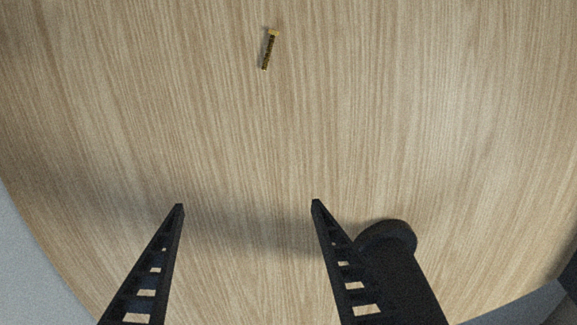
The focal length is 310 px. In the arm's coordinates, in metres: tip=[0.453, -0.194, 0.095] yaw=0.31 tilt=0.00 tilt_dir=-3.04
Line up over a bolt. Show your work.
Bolt: at (269, 48)
Where the gripper would land: (244, 96)
Offset right in the image ≈ 0.021 m
Offset up in the image ≈ 0.043 m
Image right, in the arm's axes = (cos(yaw), sin(yaw)) = (cos(0.31), sin(0.31)) = (0.952, 0.305)
Image up, in the arm's axes = (-sin(yaw), cos(yaw)) = (-0.305, 0.952)
Move = offset right * image right + offset up * image up = 0.021 * (0.952, 0.305) + 0.043 * (-0.305, 0.952) = (0.007, 0.047) m
Goal = tip + move = (0.453, -0.194) + (0.007, 0.047) = (0.460, -0.147) m
Length of the move = sqrt(0.007^2 + 0.047^2) = 0.048 m
Already lined up (within 0.02 m)? 0.048 >= 0.02, so no
